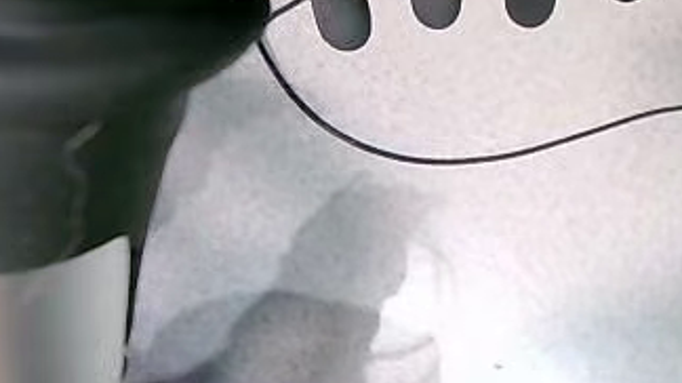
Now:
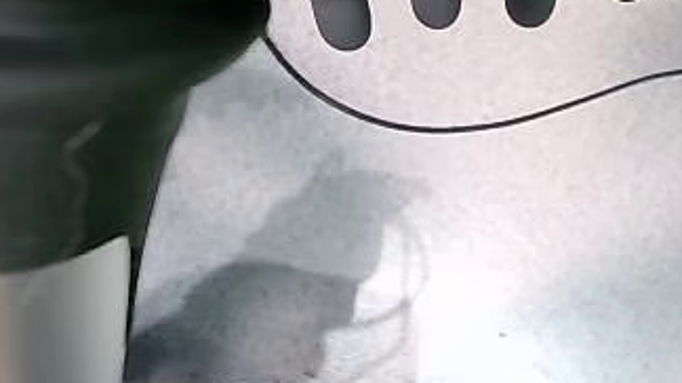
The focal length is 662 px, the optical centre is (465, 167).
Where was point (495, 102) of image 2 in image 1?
[497, 135]
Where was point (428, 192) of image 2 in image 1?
[428, 223]
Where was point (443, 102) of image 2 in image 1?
[446, 134]
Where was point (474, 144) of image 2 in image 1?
[476, 176]
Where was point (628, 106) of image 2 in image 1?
[629, 140]
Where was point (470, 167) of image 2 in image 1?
[471, 198]
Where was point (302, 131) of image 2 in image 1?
[308, 162]
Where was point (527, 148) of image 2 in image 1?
[528, 181]
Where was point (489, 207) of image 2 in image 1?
[488, 238]
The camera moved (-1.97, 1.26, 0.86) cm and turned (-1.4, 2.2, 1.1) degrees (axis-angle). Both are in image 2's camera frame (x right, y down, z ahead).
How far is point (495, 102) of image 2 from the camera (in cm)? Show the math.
Match in image 1: (497, 135)
Lens distortion: small
Corrected for the turn = (497, 135) rotated by (1.4, -2.2, -1.1) degrees = (471, 118)
Shift in x = 471 - 495 = -24 px
Pixels from centre = 471 - 465 = 6 px
Depth = (focal length · move right - pixels from centre · move ahead) / shift = (662 · (-1.97) - 6 · 0.86) / (-24) = (-1304.14 - 5.16) / (-24) = -1309.3 / (-24) = 54.6 cm
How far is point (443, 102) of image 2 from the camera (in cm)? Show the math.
Match in image 1: (446, 134)
Lens distortion: small
Corrected for the turn = (446, 134) rotated by (1.4, -2.2, -1.1) degrees = (420, 118)
Shift in x = 420 - 443 = -23 px
Pixels from centre = 420 - 465 = -45 px
Depth = (focal length · move right - pixels from centre · move ahead) / shift = (662 · (-1.97) - (-45) · 0.86) / (-23) = (-1304.14 - (-38.7)) / (-23) = -1265.44 / (-23) = 55.0 cm
